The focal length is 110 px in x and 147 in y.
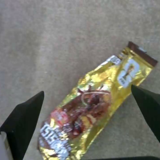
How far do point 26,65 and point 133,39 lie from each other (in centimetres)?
21.2

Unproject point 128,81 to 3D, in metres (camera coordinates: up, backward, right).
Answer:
(-0.001, -0.153, 0.068)

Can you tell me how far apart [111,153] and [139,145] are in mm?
41

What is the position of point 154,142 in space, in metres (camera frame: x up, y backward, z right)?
(-0.066, -0.152, 0.103)

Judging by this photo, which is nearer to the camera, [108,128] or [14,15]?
[108,128]

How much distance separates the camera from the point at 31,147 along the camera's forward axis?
0.202m

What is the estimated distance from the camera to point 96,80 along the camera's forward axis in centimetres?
17.2

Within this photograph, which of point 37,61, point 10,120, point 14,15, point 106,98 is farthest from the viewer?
point 14,15

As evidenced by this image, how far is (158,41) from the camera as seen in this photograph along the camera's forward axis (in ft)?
0.550

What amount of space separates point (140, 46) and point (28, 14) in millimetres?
243

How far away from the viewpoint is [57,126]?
0.597ft

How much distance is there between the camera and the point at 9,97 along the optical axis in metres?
0.236

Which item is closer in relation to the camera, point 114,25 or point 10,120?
point 10,120

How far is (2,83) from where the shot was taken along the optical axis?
0.812ft

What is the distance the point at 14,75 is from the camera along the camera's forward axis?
241 millimetres

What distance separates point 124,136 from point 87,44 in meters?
0.129

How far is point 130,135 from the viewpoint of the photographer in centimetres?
16.1
